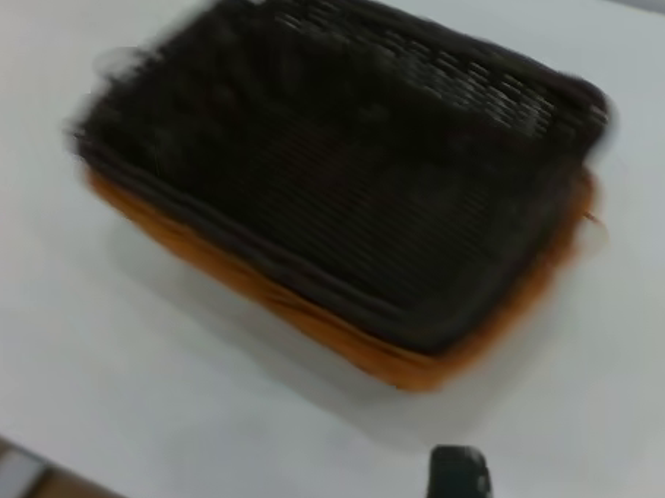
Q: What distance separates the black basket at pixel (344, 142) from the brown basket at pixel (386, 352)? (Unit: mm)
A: Roughly 222 millimetres in a straight line.
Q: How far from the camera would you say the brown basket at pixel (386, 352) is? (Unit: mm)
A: That's 504 millimetres.
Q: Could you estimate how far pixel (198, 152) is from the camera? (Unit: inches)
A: About 26.2 inches from the camera.
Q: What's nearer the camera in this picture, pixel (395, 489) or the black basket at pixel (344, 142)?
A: Pixel (395, 489) is closer.
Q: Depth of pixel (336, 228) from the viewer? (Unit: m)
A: Estimated at 0.628 metres.
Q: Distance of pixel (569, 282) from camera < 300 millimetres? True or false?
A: false
